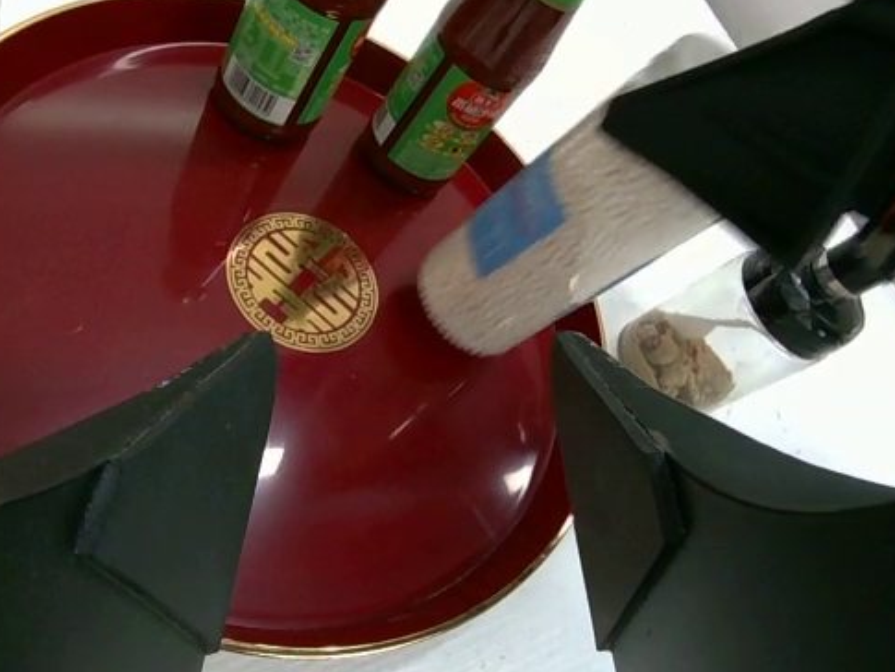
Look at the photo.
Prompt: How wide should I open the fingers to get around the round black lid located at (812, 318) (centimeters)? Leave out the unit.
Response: 3.4

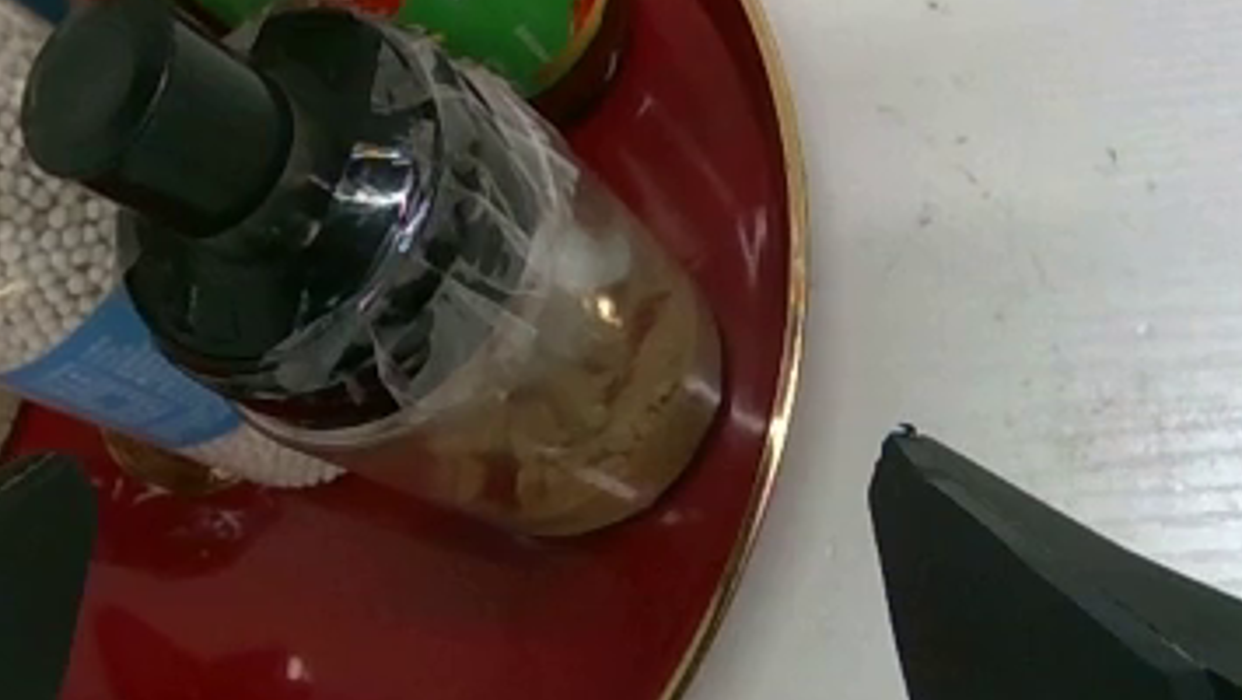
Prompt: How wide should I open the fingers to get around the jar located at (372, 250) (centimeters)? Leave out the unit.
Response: 5.9

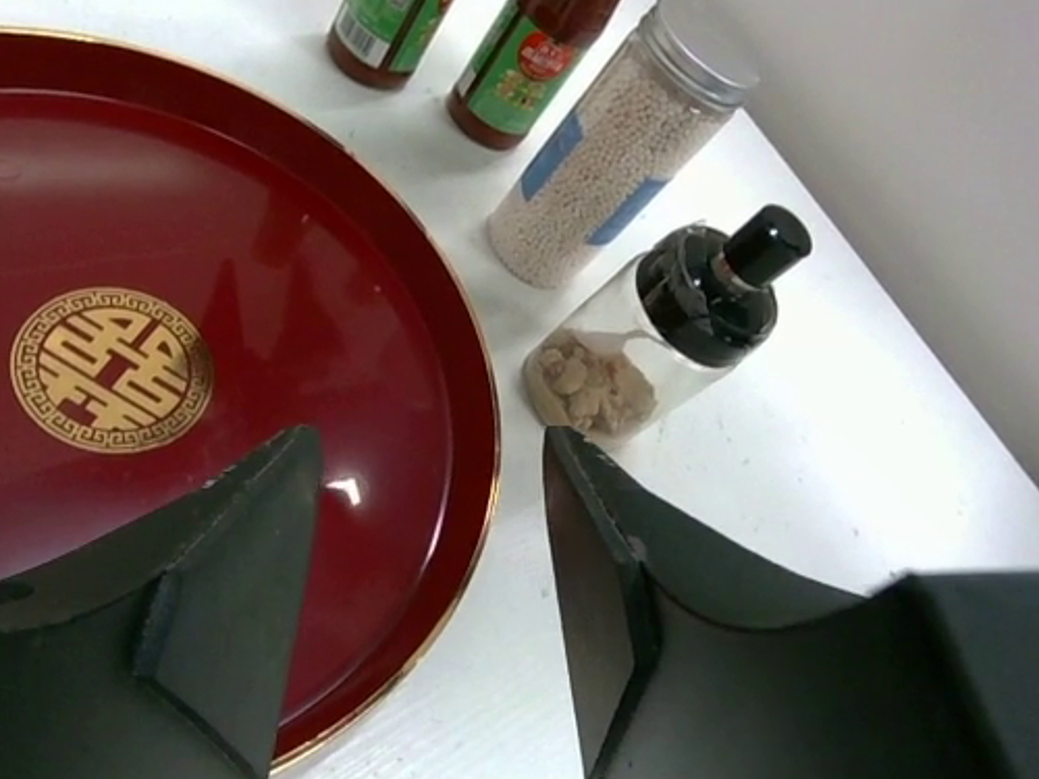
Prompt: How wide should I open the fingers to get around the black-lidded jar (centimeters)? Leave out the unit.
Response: 6.1

